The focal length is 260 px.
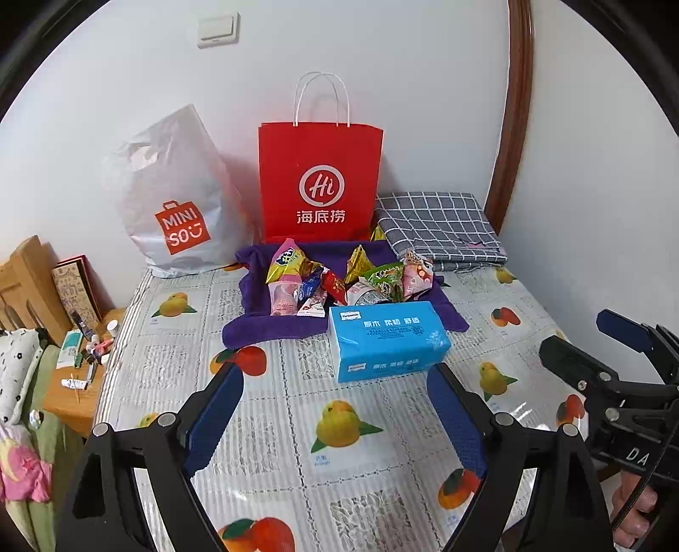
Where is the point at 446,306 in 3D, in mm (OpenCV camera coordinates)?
(184, 19, 405)

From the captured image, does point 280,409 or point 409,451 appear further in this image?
point 280,409

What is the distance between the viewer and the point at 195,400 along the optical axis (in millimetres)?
80

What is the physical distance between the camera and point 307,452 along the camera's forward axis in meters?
0.25

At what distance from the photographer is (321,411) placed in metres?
0.30

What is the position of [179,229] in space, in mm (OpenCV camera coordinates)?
(-286, -121, 409)

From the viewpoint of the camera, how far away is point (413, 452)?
25.6 centimetres

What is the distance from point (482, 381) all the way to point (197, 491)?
0.41m

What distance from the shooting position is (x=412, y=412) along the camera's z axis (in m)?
0.30

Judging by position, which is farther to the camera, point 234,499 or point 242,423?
point 242,423

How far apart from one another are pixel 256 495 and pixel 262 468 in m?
0.03

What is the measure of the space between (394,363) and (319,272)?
0.19m

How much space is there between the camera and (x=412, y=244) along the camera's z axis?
0.51m

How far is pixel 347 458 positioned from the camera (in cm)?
24.9

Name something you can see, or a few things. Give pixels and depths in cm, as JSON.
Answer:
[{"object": "blue tissue pack", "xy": [386, 340], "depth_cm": 31.5}, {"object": "red paper bag", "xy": [321, 178], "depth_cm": 44.6}, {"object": "fruit-print cover", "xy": [340, 429], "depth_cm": 27.9}, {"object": "folded grey checked cloth", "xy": [441, 225], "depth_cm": 59.9}, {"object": "white Miniso plastic bag", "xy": [174, 200], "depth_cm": 36.2}, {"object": "purple towel", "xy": [255, 331], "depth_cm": 35.8}]

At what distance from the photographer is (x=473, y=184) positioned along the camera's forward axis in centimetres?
66.8

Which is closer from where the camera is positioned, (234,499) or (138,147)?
(234,499)

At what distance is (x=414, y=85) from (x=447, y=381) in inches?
26.17
